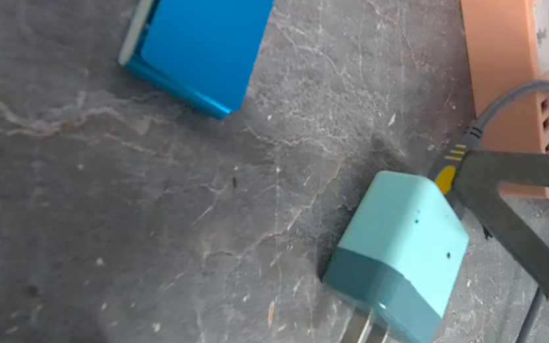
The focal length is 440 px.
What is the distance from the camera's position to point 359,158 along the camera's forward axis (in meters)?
0.160

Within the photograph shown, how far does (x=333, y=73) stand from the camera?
0.488 ft

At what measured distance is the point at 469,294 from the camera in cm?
22.6

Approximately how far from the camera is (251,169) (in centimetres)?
12.7

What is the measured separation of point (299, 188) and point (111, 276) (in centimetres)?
6.1

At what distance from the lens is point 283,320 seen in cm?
13.8

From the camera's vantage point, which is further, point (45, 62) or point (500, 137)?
point (500, 137)

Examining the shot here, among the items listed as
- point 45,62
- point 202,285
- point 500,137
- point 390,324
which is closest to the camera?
point 45,62

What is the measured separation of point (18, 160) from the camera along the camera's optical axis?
88 mm

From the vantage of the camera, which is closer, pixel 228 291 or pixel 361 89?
pixel 228 291

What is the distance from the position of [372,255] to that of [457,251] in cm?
4.1

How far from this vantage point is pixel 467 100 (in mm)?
218

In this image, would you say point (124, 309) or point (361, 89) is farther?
point (361, 89)

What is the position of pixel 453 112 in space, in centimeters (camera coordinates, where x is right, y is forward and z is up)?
(8.7, 20.8, 2.7)

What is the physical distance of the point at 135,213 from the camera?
105 mm

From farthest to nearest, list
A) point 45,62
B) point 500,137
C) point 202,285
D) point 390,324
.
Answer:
point 500,137, point 390,324, point 202,285, point 45,62

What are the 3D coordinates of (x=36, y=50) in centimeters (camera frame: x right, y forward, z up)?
(-4.7, 8.9, 2.3)

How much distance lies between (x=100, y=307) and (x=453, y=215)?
0.119 m

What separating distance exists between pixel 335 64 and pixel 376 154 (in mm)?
38

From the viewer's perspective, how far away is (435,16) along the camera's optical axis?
0.194 metres

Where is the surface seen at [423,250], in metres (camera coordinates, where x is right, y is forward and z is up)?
(0.050, 0.145, -0.024)

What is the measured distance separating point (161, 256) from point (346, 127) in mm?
77
